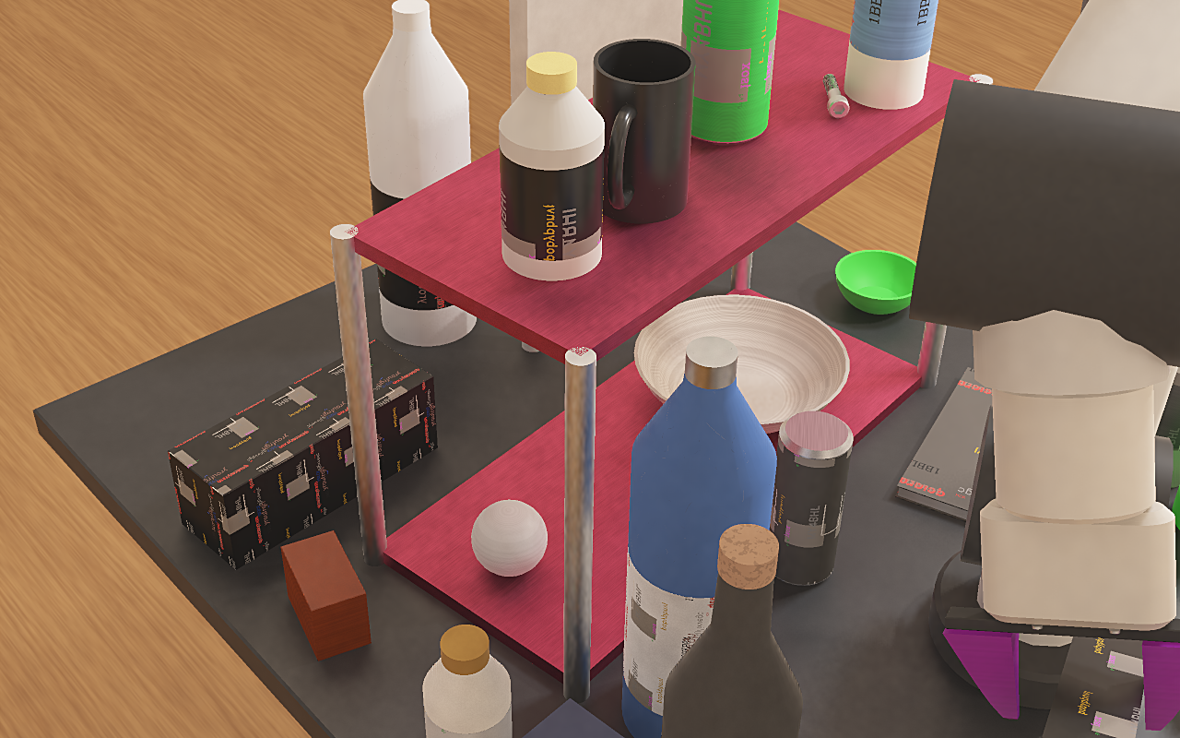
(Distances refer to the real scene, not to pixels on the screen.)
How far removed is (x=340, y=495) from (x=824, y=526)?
38.3 cm

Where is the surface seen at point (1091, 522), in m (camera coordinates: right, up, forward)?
(0.219, -0.067, 0.682)

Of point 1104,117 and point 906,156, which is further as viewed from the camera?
point 906,156

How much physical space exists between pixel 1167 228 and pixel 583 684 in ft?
1.891

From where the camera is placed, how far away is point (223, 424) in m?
1.204

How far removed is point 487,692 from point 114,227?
2.074 meters

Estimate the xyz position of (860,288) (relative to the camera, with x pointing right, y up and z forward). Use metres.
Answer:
(0.259, 0.077, 1.493)

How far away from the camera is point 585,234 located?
3.170 ft

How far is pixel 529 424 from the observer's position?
4.364ft

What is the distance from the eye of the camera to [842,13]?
3.588 m

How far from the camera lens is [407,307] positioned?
1.394 meters

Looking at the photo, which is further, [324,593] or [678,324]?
[678,324]

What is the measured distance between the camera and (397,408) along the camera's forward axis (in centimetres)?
124.2

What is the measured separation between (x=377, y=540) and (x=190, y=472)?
148mm

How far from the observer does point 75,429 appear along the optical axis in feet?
4.322

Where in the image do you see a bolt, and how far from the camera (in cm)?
(835, 98), 114.4 cm

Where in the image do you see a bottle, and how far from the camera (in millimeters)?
(415, 158), 1298 millimeters

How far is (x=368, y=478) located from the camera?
113.8cm

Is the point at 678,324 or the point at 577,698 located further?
the point at 678,324
